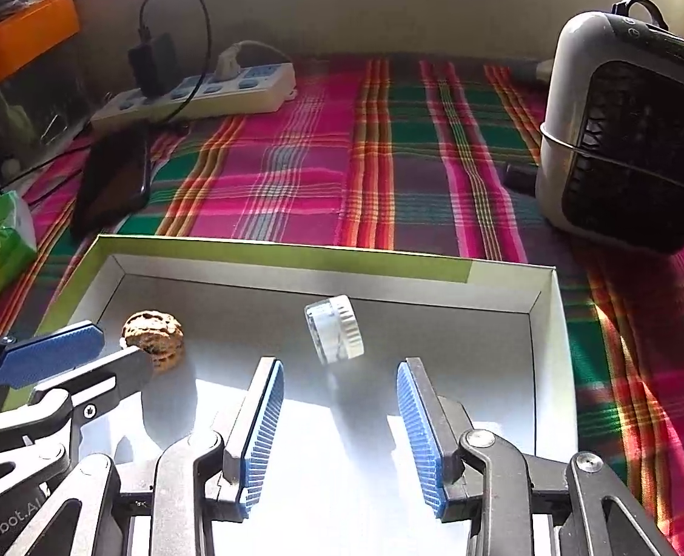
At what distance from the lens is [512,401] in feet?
0.466

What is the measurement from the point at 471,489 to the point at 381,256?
4.19 inches

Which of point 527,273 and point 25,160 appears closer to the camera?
point 527,273

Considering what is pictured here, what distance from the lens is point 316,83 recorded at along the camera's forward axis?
14.31 inches

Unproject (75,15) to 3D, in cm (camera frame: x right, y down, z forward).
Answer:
(-38.8, -38.3, 33.4)

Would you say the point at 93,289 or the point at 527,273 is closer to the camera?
the point at 527,273

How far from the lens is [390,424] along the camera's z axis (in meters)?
0.144

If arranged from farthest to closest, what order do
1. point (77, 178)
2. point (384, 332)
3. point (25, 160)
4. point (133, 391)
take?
point (25, 160), point (77, 178), point (384, 332), point (133, 391)

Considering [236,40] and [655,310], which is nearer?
[655,310]

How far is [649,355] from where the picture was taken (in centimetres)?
14.3

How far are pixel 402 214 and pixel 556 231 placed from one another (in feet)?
0.319

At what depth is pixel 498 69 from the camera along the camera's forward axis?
14.44 inches

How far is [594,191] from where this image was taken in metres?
0.162

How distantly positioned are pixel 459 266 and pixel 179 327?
5.20 inches

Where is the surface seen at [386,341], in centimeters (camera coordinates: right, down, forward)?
(2.0, 2.9, 16.8)

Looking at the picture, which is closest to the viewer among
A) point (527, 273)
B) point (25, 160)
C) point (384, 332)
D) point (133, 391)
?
point (133, 391)

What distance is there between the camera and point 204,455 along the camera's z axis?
0.073 m

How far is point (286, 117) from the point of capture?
1.038 ft

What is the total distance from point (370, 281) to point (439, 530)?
112mm

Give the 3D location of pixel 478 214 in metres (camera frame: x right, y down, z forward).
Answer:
(0.084, -0.039, 0.216)

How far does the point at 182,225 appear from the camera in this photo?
0.767ft

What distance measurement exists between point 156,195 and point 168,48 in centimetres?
20.9

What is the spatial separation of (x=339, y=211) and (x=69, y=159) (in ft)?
1.191
